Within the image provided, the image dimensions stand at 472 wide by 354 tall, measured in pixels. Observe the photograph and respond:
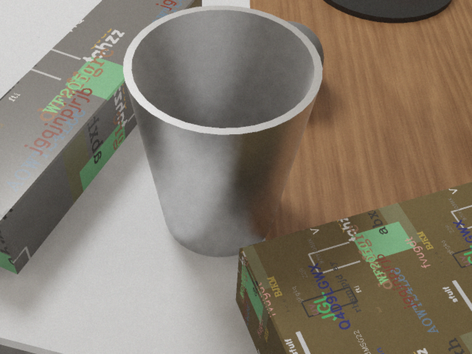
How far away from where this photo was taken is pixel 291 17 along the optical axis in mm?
415

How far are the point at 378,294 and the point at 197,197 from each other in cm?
7.7

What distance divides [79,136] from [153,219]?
5.1cm

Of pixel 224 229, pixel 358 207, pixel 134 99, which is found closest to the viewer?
pixel 134 99

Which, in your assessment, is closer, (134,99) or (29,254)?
(134,99)

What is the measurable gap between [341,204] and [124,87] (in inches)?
4.69

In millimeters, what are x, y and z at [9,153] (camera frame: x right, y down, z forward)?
(-97, -10, 283)

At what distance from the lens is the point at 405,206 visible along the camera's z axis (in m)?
0.267

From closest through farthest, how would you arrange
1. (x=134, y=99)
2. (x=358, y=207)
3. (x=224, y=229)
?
(x=134, y=99), (x=224, y=229), (x=358, y=207)

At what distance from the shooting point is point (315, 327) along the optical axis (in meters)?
0.230

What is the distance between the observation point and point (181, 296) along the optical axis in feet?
0.926

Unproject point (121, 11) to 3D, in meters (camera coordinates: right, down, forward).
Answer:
(-0.061, -0.088, 0.353)

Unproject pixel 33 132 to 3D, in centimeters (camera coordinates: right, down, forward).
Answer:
(-8.9, -2.0, 29.2)

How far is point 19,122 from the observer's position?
29.6 centimetres

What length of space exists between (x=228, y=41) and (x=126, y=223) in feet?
0.316

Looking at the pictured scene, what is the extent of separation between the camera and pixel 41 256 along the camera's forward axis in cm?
29.3

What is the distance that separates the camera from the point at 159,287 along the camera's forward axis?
0.934 feet

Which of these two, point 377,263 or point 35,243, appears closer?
point 377,263

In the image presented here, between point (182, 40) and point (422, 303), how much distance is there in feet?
0.456

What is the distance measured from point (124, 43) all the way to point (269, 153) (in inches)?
5.24

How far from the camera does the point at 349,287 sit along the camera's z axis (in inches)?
9.49

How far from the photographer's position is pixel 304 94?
25.6 centimetres
